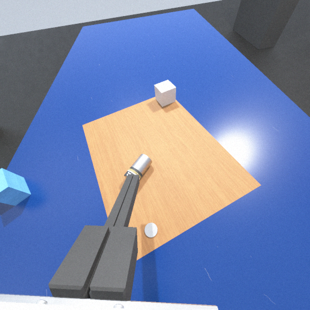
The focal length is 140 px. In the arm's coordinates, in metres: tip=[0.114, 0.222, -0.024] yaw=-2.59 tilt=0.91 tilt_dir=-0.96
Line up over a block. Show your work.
Block: pixel (12, 188)
Going straight down, the gripper lands at: (141, 192)
Gap right in the image ≈ -0.207 m
Gap up in the image ≈ -0.006 m (measured parallel to the ground, though from here the point appears above the landing spot)
Image right, in the arm's axes = (cos(yaw), sin(yaw)) = (cos(-2.59), sin(-2.59)) = (-0.852, -0.524)
Image up, in the arm's axes = (-sin(yaw), cos(yaw)) = (0.524, -0.852)
Move = gap right × image right + gap up × image up = -0.207 × (-0.852, -0.524) + (-0.006) × (0.524, -0.852) = (0.173, 0.114) m
Target = tip + move = (0.114, 0.222) + (0.173, 0.114) = (0.287, 0.336) m
Length of the move = √(0.173² + 0.114²) = 0.207 m
Lined up before moving (within 0.02 m)? 0.207 ≥ 0.02, so no
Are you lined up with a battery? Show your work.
Battery: pixel (139, 166)
Going straight down, the gripper lands at: (141, 192)
Gap right in the image ≈ -0.003 m
Gap up in the image ≈ 0.037 m
Image right, in the arm's axes = (cos(yaw), sin(yaw)) = (cos(-2.59), sin(-2.59)) = (-0.852, -0.524)
Image up, in the arm's axes = (-sin(yaw), cos(yaw)) = (0.524, -0.852)
Move = gap right × image right + gap up × image up = -0.003 × (-0.852, -0.524) + 0.037 × (0.524, -0.852) = (0.022, -0.030) m
Target = tip + move = (0.114, 0.222) + (0.022, -0.030) = (0.136, 0.192) m
Length of the move = √(0.022² + (-0.030)²) = 0.037 m
Lined up (within 0.02 m)? 0.037 ≥ 0.02, so no
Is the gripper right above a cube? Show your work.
Cube: pixel (165, 93)
Going straight down, the gripper lands at: (141, 192)
Gap right in the image ≈ 0.042 m
Gap up in the image ≈ 0.225 m
Image right, in the arm's axes = (cos(yaw), sin(yaw)) = (cos(-2.59), sin(-2.59)) = (-0.852, -0.524)
Image up, in the arm's axes = (-sin(yaw), cos(yaw)) = (0.524, -0.852)
Move = gap right × image right + gap up × image up = 0.042 × (-0.852, -0.524) + 0.225 × (0.524, -0.852) = (0.082, -0.214) m
Target = tip + move = (0.114, 0.222) + (0.082, -0.214) = (0.196, 0.008) m
Length of the move = √(0.082² + (-0.214)²) = 0.229 m
Lined up (within 0.02 m)? 0.229 ≥ 0.02, so no
